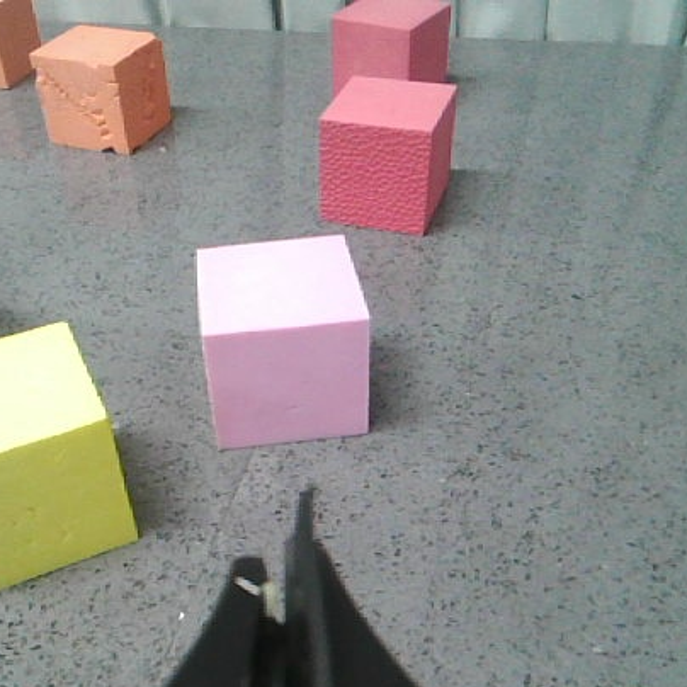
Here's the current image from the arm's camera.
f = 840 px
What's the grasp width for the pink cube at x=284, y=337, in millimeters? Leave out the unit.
61
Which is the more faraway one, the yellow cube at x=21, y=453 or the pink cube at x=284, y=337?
pink cube
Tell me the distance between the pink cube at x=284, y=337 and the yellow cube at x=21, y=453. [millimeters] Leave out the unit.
101
